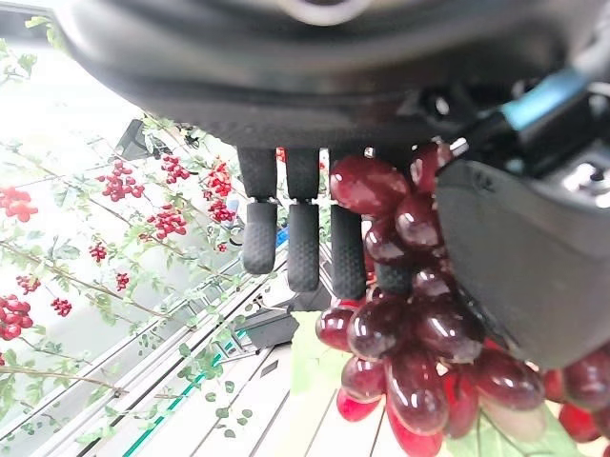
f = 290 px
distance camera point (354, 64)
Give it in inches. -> I'd say 2.0 inches.
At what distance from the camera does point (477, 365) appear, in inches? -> Estimated at 3.9 inches.
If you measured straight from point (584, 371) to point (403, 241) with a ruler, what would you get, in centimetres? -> Best guess: 6.6 centimetres.
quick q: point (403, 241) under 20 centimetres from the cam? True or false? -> true
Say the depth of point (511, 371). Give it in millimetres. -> The camera is 91 millimetres from point (511, 371).
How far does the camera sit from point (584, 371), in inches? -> 3.5 inches or so.
